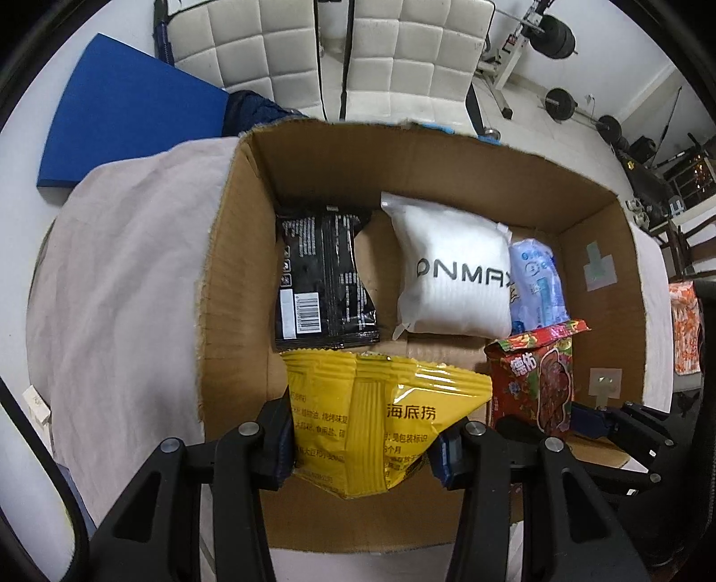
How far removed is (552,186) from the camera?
17.8 cm

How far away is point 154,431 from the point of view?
0.192m

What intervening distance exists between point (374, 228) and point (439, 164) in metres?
0.086

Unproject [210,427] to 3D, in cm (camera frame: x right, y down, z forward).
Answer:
(-7.6, 6.3, 11.6)

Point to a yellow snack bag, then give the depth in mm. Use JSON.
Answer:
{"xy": [381, 416], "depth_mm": 73}

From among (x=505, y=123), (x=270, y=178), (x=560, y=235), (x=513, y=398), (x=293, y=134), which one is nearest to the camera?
(x=513, y=398)

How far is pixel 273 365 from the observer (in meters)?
0.216

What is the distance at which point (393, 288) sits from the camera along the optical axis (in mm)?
234

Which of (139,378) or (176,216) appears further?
(176,216)

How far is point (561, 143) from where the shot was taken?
1.282 m

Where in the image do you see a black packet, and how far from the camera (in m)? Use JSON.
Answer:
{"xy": [322, 278], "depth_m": 0.209}

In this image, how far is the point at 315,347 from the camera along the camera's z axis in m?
0.211

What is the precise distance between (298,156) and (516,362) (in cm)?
18.5

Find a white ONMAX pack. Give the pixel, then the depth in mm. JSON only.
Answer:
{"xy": [452, 268], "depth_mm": 183}

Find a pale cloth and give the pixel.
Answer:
(120, 286)

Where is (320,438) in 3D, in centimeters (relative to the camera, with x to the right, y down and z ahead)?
(-1.1, 4.0, 7.4)

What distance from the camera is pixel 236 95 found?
0.491 metres

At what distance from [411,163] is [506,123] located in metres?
1.705

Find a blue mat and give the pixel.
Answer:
[130,107]

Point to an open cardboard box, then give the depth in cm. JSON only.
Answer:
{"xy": [233, 250], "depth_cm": 14.8}

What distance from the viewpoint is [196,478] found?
5.9 centimetres

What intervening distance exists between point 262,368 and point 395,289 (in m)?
0.128

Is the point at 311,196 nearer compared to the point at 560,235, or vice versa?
the point at 311,196
